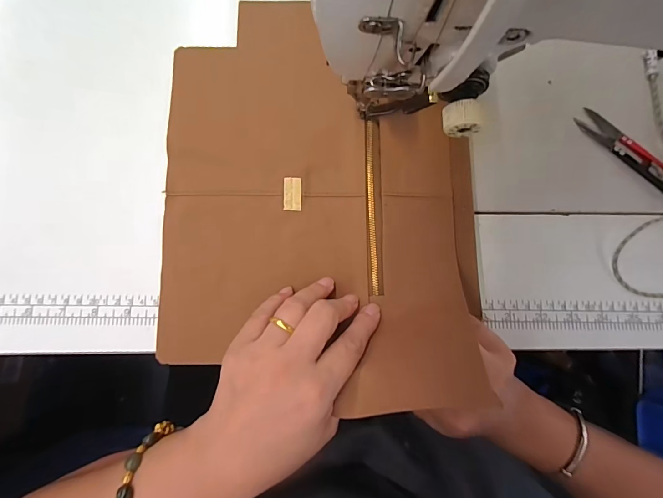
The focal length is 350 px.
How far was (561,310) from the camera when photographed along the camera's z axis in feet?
0.97

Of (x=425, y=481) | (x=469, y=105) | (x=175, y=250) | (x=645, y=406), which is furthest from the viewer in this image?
(x=645, y=406)

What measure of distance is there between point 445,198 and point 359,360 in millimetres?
152

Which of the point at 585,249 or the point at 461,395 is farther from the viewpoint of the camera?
the point at 585,249

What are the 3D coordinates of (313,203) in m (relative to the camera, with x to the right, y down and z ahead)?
(-0.016, -0.038, 0.293)

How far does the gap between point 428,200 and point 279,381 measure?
0.18 m

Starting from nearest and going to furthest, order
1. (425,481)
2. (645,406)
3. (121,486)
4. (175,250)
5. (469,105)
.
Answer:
(469,105)
(121,486)
(175,250)
(425,481)
(645,406)

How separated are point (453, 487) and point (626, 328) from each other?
0.861ft

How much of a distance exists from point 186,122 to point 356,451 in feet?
1.19

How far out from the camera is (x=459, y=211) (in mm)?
297

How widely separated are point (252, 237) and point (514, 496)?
45.2 centimetres

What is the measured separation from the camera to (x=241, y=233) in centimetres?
28.7

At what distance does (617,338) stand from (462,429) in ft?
0.52

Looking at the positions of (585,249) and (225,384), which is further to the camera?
(585,249)

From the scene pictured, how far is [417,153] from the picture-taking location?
299mm

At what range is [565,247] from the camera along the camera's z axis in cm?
30.6

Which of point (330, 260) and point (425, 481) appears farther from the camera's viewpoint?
point (425, 481)

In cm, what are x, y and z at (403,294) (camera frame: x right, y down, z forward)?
(5.6, 3.6, 28.1)

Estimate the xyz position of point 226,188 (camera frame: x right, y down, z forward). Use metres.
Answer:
(-0.088, -0.051, 0.292)

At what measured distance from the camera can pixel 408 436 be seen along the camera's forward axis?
398mm

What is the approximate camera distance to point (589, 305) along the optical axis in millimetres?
296

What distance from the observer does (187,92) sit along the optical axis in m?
0.30

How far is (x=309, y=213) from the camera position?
0.29 metres
